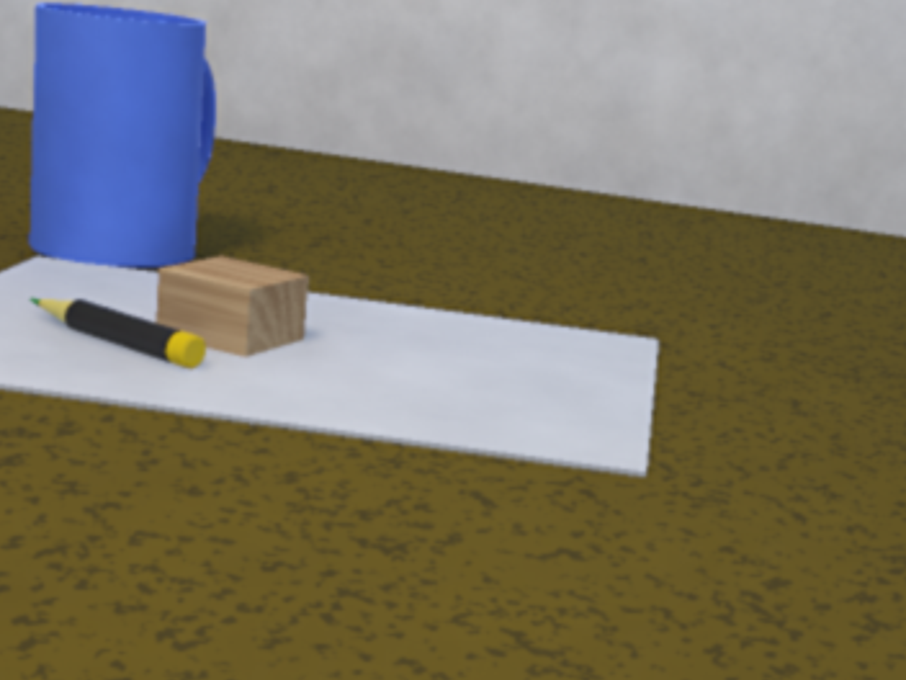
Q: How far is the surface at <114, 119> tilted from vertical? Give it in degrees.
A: 0°
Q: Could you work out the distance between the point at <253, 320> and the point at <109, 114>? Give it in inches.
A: 6.6in
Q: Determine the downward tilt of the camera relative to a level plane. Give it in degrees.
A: 14°
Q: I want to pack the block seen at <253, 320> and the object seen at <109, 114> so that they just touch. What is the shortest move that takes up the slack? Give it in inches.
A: 3.9in
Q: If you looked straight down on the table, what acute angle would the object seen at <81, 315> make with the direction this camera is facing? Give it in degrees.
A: 53°
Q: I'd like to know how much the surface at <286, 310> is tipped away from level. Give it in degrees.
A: 90°
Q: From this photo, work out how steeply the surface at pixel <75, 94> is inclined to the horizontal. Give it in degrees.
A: 90°
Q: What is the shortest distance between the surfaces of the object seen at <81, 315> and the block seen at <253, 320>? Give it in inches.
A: 0.6in
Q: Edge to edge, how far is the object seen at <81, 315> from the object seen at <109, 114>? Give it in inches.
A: 4.1in
